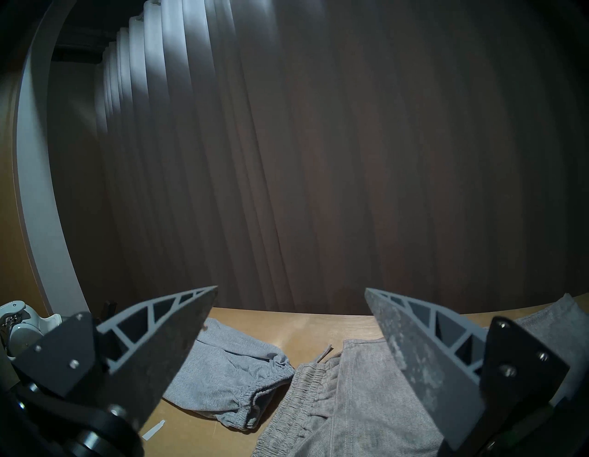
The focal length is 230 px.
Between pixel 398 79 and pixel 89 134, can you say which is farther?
pixel 89 134

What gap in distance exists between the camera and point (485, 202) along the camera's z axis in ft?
2.313

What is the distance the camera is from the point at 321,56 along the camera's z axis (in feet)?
2.797

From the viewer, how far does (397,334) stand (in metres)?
0.082

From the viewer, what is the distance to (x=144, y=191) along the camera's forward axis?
1.574 meters

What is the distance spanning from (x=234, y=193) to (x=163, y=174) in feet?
2.035

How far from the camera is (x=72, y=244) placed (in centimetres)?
161.4

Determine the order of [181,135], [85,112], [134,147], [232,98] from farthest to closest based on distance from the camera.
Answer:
[85,112]
[134,147]
[181,135]
[232,98]

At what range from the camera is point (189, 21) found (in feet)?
3.592

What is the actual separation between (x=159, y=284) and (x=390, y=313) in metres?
2.067

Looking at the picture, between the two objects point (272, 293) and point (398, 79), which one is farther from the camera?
point (272, 293)

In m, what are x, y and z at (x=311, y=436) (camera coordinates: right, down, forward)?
(0.022, 0.228, 0.210)

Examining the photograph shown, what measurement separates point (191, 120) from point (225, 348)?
125.7 cm

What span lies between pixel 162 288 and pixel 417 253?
1.843 meters

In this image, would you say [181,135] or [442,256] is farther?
[181,135]

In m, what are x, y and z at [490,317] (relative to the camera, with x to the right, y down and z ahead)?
(0.353, 0.160, 0.335)

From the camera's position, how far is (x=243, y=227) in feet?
3.984

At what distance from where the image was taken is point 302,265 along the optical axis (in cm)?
111.1

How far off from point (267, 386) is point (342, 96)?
0.968 metres

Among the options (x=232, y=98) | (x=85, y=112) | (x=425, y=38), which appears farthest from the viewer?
(x=85, y=112)

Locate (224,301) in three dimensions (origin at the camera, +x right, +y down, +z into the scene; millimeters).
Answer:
(-432, 485, 1427)

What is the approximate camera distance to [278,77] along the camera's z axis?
0.959 m

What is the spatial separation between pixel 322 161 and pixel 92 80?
2.546m
